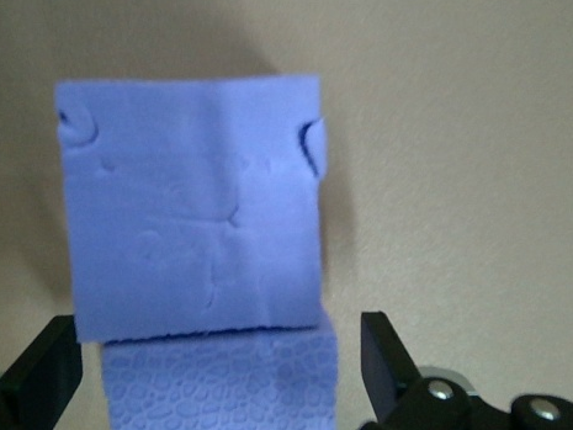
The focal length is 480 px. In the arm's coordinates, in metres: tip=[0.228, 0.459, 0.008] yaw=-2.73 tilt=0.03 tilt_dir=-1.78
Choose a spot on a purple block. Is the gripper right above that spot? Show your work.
Purple block: at (259, 383)
Going straight down, the gripper lands at: (221, 322)
Error right in the image ≈ 0.011 m
Error up in the image ≈ 0.006 m (measured parallel to the ground, though from here the point appears below the landing spot)
Image right, in the arm's axes = (cos(yaw), sin(yaw)) = (cos(-2.73), sin(-2.73)) = (-0.916, -0.400)
Image up, in the arm's axes = (-sin(yaw), cos(yaw)) = (0.400, -0.916)
Move = error right × image right + error up × image up = 0.011 × (-0.916, -0.400) + 0.006 × (0.400, -0.916) = (-0.008, -0.010) m
Target = tip + move = (0.228, 0.459) + (-0.008, -0.010) = (0.220, 0.449) m
Distance to move = √((-0.008)² + (-0.010)²) = 0.013 m
Lined up (within 0.02 m)? 0.013 < 0.02, so yes
